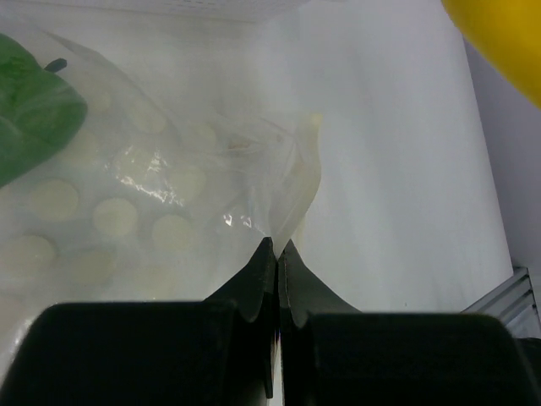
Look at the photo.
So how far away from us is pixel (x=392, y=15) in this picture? Approximately 484mm
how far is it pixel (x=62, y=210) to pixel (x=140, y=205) Approximately 53mm
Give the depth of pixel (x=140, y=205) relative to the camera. Approximately 262mm
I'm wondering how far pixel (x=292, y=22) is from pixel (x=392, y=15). Approximately 202mm
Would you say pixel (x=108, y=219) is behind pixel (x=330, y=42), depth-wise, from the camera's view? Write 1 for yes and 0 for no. 0
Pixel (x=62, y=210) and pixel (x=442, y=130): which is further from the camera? Pixel (x=442, y=130)
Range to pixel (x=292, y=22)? Approximately 374mm
